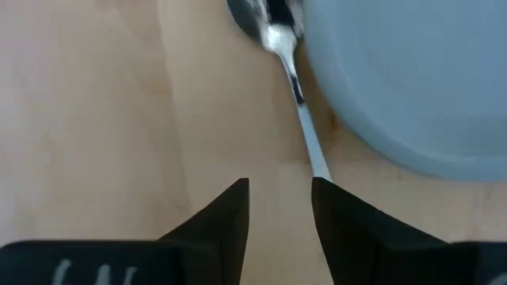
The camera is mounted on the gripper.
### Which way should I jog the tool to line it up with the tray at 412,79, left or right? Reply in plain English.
Right, no doubt.

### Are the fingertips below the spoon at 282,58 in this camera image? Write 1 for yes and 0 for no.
1.

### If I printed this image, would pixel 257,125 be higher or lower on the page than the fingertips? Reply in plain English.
Pixel 257,125 is higher in the image.

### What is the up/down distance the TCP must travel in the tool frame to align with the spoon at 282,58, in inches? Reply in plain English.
A correction of 2.0 inches up.

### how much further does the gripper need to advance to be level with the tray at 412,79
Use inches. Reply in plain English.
Estimated 0.7 inches.

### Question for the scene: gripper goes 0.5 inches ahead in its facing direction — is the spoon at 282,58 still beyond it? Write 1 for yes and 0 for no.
1

